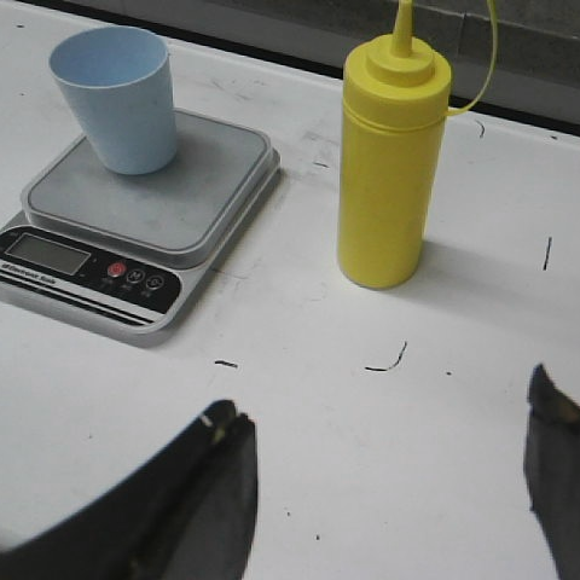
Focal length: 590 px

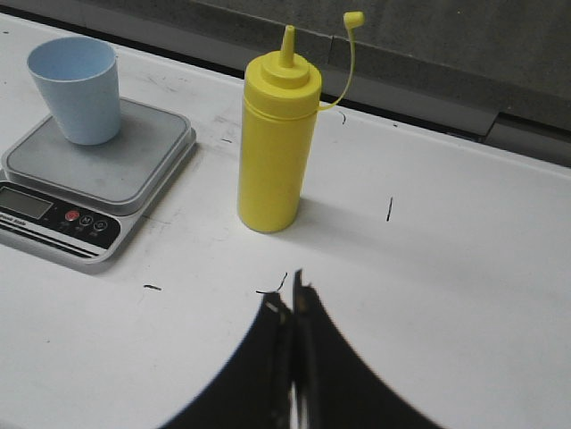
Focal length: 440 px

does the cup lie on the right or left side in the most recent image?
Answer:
Left
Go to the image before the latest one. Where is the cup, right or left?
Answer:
Left
